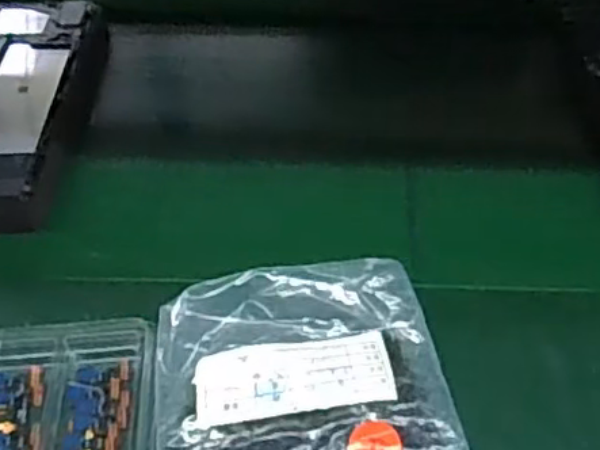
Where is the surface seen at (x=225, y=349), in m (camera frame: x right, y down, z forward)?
(-0.038, 0.063, 0.416)

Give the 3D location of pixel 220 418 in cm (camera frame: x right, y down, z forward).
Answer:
(-3.8, 9.2, 39.1)

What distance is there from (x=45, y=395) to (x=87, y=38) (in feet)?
1.039

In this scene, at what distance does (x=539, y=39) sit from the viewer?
79.6 centimetres

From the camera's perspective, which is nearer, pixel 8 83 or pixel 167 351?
pixel 167 351

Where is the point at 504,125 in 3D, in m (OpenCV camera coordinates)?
(0.230, -0.112, 0.847)

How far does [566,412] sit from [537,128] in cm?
48.5

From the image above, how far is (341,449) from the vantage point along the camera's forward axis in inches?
15.03

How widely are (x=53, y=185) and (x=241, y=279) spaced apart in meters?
0.170

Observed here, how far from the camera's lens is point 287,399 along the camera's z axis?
15.44 inches

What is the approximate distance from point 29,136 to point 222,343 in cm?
22.4

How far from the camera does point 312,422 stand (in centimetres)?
38.7

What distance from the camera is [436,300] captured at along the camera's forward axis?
17.16 inches

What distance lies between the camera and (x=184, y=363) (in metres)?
0.416

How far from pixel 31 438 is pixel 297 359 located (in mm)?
134

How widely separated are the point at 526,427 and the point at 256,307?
15.1 cm

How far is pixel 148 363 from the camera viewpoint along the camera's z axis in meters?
0.418

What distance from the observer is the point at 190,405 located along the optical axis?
0.397 meters

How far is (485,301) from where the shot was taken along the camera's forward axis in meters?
0.441
